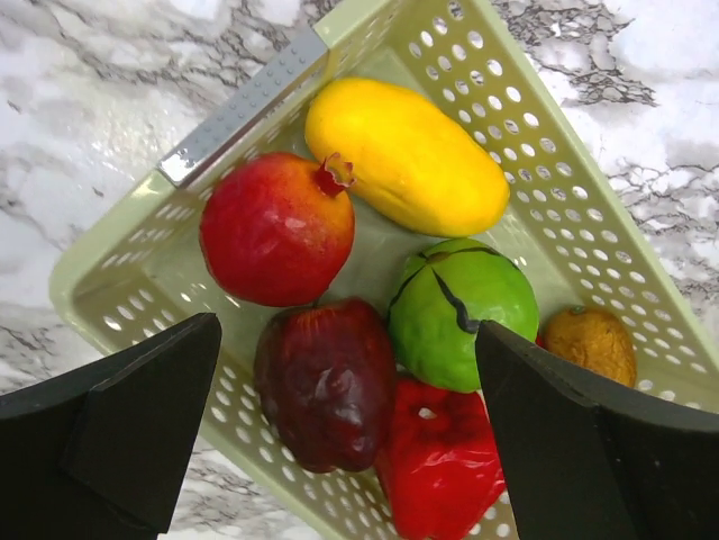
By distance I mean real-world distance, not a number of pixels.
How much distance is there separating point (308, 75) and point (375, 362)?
0.130 metres

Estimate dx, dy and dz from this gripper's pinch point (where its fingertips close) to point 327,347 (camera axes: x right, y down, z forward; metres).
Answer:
(-0.010, 0.014, 0.053)

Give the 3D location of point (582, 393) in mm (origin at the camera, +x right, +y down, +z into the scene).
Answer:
(42, 22, 83)

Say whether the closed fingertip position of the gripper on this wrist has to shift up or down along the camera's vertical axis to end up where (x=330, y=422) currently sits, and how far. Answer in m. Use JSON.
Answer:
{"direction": "down", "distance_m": 0.048}

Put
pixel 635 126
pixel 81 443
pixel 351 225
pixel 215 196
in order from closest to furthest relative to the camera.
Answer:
pixel 81 443
pixel 215 196
pixel 351 225
pixel 635 126

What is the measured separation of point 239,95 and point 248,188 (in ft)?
0.123

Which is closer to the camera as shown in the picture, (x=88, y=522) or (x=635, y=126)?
(x=88, y=522)

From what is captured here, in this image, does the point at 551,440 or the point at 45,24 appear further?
the point at 45,24

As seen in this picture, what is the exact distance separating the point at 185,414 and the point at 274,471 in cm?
9.2

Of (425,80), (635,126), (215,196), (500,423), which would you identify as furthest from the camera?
(635,126)

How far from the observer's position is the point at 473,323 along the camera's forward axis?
0.666 feet

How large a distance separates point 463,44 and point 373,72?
6.4cm

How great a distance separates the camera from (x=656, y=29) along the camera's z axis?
29.1cm

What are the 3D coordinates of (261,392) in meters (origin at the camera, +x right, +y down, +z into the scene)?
(-0.049, 0.057, 0.214)

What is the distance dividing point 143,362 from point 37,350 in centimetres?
18.9

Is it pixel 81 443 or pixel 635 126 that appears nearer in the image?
pixel 81 443

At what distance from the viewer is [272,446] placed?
0.213 m

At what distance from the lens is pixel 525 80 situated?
0.619ft

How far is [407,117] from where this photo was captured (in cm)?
20.3

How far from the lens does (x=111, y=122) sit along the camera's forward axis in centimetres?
22.8

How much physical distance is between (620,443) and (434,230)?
171mm

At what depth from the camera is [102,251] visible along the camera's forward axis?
16.1cm

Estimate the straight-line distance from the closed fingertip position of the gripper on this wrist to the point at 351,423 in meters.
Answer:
0.072

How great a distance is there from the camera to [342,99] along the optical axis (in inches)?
7.86

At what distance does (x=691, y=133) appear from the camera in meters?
0.310

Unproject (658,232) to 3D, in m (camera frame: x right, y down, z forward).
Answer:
(0.215, -0.031, 0.316)

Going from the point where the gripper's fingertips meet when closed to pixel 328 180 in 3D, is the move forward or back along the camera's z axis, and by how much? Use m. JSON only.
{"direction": "forward", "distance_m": 0.042}
